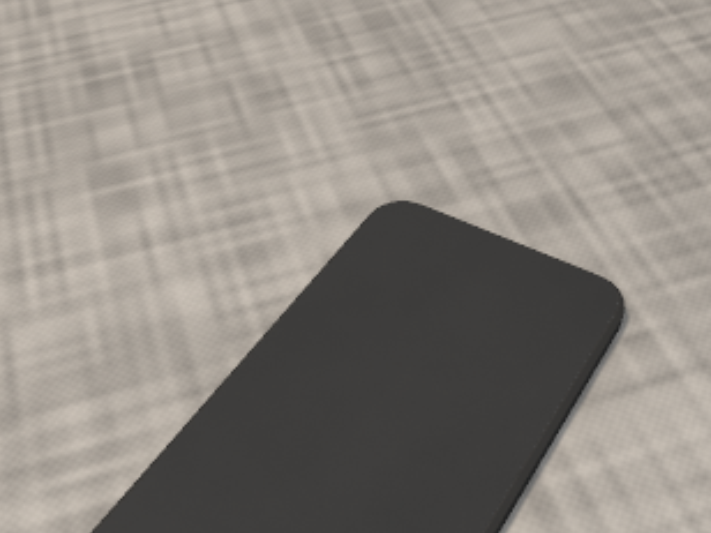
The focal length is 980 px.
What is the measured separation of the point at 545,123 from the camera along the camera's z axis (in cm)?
31.8

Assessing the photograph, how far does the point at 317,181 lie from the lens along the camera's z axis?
0.305 meters

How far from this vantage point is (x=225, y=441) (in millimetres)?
232

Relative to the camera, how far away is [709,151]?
305 mm

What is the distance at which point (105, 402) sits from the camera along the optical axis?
25.2 centimetres

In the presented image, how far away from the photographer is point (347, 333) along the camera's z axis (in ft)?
0.829

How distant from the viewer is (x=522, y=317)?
25.3cm

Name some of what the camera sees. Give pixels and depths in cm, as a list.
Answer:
- phone (319, 520): 21.7 cm

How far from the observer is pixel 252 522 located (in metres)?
0.217
